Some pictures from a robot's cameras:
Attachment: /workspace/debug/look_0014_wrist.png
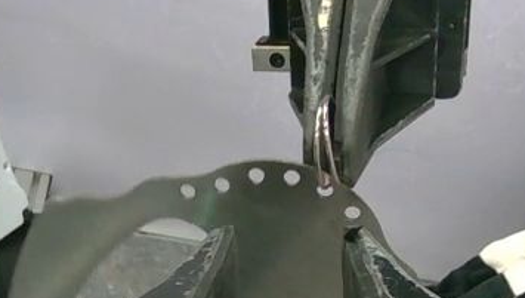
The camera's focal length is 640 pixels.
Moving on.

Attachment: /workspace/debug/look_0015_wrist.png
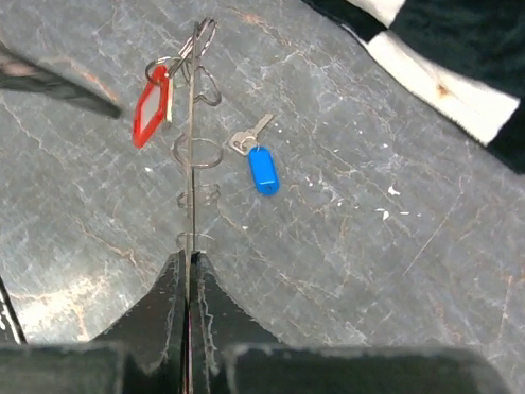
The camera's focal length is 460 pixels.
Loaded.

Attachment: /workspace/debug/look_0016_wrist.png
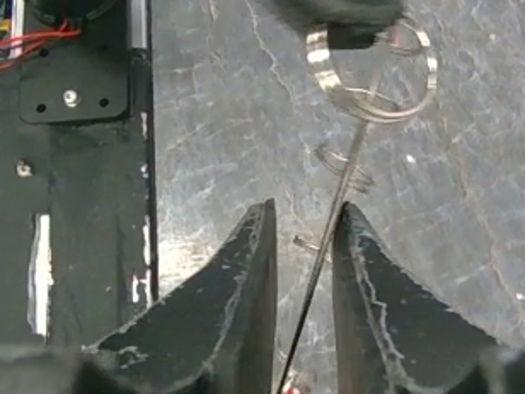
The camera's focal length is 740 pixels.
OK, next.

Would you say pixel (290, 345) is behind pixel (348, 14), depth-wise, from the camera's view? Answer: yep
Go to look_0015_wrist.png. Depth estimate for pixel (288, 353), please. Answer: Its depth is about 3.3 cm.
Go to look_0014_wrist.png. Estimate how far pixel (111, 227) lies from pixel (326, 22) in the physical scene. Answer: About 7.9 cm.
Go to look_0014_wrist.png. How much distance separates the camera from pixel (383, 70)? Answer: Somewhere near 20.1 cm.
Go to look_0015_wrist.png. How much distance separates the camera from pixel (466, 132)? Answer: Depth: 47.5 cm.
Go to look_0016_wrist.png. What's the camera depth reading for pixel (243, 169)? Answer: Roughly 46.5 cm from the viewpoint.
